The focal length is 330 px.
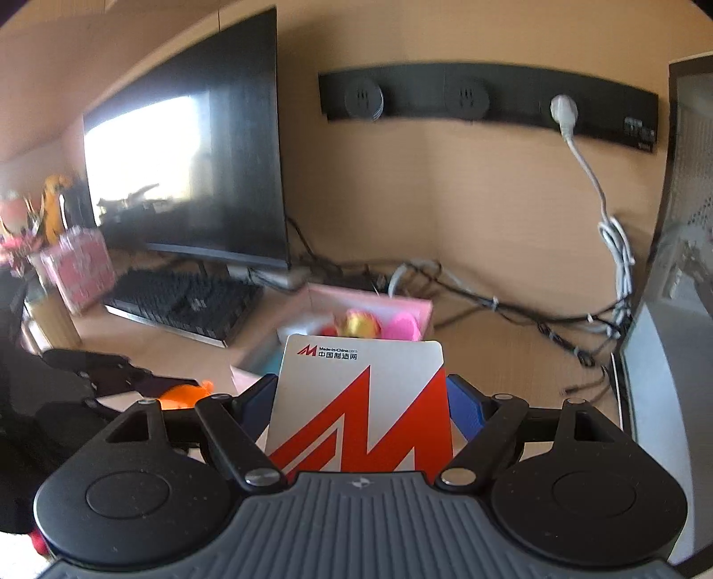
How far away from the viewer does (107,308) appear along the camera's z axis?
61.7 cm

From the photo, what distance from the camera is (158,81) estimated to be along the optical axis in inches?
17.51

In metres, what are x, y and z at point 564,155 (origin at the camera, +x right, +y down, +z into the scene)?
(0.269, -0.195, 0.354)

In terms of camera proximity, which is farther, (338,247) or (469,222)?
(338,247)

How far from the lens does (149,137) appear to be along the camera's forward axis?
1.675ft

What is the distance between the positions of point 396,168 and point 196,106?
0.355 meters

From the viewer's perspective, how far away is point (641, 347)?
11.85 inches

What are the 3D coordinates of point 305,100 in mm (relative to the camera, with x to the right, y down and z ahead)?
(-96, -335, 479)

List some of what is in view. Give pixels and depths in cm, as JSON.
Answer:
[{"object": "red-and-white booklet", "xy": [361, 410], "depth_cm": 12.3}]

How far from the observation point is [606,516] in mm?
37

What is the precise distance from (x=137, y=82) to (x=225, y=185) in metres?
0.372

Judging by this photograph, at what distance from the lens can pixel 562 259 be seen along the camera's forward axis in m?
0.429

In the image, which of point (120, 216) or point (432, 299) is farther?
point (120, 216)

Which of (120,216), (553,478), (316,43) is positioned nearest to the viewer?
(553,478)

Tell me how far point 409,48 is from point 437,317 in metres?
0.417

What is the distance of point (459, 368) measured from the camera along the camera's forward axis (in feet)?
1.412

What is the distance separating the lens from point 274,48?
34.7 centimetres

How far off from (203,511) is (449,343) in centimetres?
45.7
